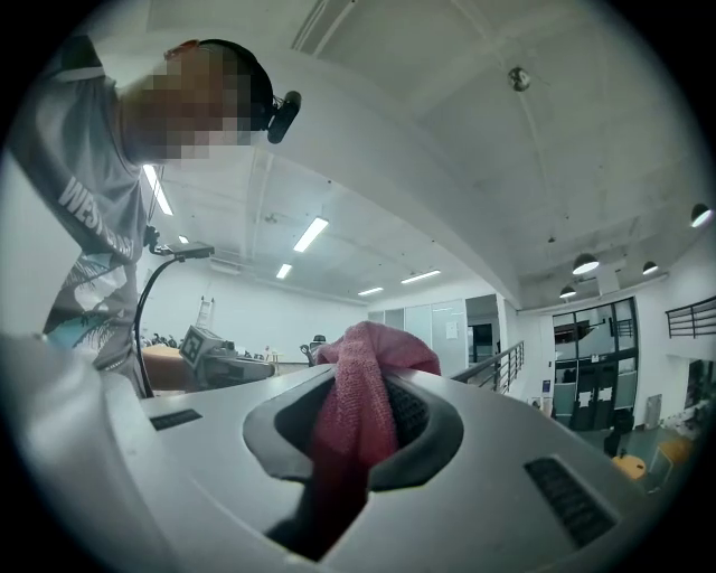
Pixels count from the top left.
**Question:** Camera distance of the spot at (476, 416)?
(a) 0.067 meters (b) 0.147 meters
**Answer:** a

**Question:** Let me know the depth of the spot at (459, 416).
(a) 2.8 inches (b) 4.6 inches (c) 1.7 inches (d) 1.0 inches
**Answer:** a

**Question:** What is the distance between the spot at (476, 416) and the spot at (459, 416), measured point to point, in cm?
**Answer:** 0.9 centimeters

